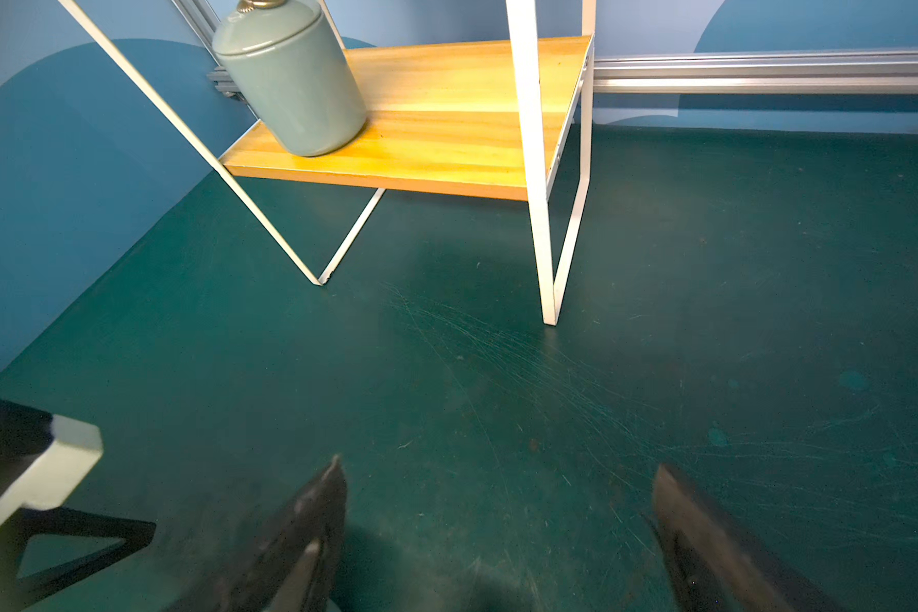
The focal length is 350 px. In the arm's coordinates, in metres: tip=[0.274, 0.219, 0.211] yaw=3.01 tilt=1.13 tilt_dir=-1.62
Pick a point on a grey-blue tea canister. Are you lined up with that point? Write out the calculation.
Grey-blue tea canister: pixel (278, 50)
Going straight down, the gripper lands at: (538, 551)
Offset right in the picture ≈ -0.136 m
Offset up in the picture ≈ 0.235 m
Picture right, in the arm's axes = (cos(yaw), sin(yaw)) = (cos(3.01), sin(3.01)) = (-0.991, 0.131)
Picture up, in the arm's axes = (-sin(yaw), cos(yaw)) = (-0.131, -0.991)
Move = offset right × picture right + offset up × picture up = -0.136 × (-0.991, 0.131) + 0.235 × (-0.131, -0.991) = (0.104, -0.251) m
New position = tip + move = (0.274, 0.219) + (0.104, -0.251) = (0.378, -0.032) m
Distance to move = √(0.104² + (-0.251)²) = 0.272 m
Lined up (within 0.02 m)? 0.272 ≥ 0.02, so no
